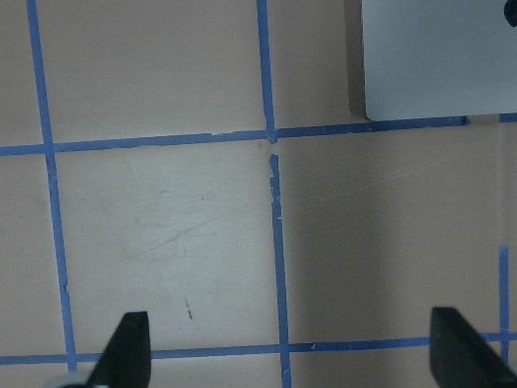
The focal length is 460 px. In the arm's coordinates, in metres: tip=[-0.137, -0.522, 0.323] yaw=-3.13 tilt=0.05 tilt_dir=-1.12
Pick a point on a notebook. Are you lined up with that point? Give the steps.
Notebook: pixel (462, 13)
Where the gripper would land: (272, 186)
Error right in the picture: about 0.194 m
Error up in the picture: about 0.175 m
Picture right, in the arm's axes = (cos(yaw), sin(yaw)) = (cos(-3.13), sin(-3.13)) = (-1.000, -0.012)
Picture up, in the arm's axes = (-sin(yaw), cos(yaw)) = (0.012, -1.000)
Move = error right * picture right + error up * picture up = 0.194 * (-1.000, -0.012) + 0.175 * (0.012, -1.000) = (-0.192, -0.177) m
New position = tip + move = (-0.137, -0.522) + (-0.192, -0.177) = (-0.329, -0.699) m
Distance to move = sqrt((-0.192)^2 + (-0.177)^2) = 0.261 m
Lined up (within 0.02 m)? 0.261 >= 0.02, so no
